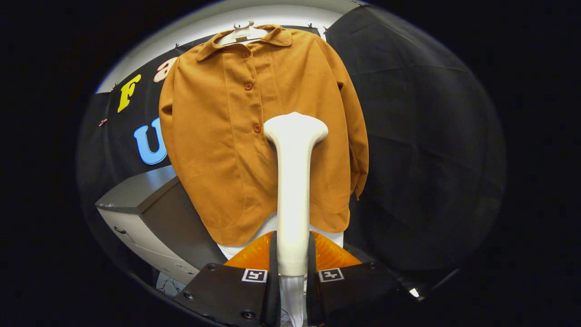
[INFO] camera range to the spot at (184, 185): 26.1 cm
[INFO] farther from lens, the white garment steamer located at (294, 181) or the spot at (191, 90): the spot at (191, 90)
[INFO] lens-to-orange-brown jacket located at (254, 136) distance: 26.6 cm
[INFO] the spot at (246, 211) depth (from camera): 29.5 cm
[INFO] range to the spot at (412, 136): 42.5 cm
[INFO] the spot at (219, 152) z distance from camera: 26.3 cm
